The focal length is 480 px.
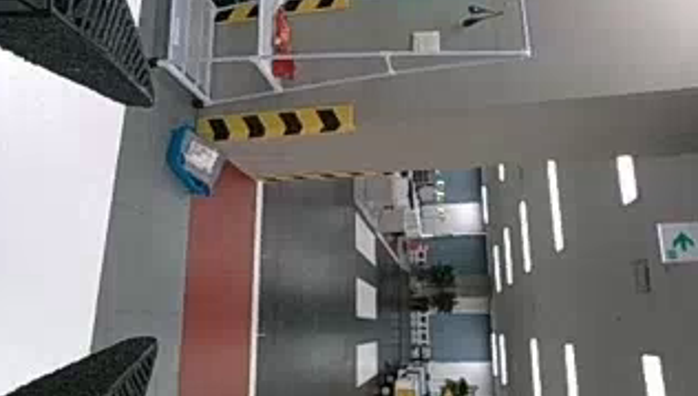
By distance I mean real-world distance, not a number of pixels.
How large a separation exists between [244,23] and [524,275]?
26.147 feet

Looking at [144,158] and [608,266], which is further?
[608,266]

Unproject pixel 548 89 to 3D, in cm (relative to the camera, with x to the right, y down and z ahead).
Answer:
(87.9, -47.5, 213.9)

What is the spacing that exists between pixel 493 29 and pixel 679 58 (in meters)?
0.78

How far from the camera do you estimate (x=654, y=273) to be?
3.52 meters

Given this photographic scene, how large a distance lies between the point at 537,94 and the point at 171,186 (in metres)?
1.70

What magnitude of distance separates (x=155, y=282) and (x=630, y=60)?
2249 millimetres

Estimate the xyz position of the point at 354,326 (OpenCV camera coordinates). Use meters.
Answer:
(0.074, 1.788, 6.616)

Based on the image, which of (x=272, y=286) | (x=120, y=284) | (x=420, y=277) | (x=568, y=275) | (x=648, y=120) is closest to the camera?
(x=120, y=284)

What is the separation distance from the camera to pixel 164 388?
2.03 meters

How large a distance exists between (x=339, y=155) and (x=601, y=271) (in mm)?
3377

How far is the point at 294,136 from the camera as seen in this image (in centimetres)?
247.9

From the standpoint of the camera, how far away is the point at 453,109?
2.22 m

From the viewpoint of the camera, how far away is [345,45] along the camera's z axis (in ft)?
7.92

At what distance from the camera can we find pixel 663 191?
3.35m

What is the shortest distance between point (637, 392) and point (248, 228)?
3.43 metres

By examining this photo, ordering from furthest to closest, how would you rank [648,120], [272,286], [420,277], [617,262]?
[420,277] → [617,262] → [272,286] → [648,120]

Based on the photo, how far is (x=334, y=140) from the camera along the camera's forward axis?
8.311ft

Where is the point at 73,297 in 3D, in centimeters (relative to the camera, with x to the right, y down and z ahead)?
(-29.3, 10.6, 50.0)

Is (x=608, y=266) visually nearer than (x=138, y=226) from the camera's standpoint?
No

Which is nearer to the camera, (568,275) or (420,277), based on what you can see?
(568,275)

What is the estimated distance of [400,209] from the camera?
9.11 meters

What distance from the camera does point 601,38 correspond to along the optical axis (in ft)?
7.04
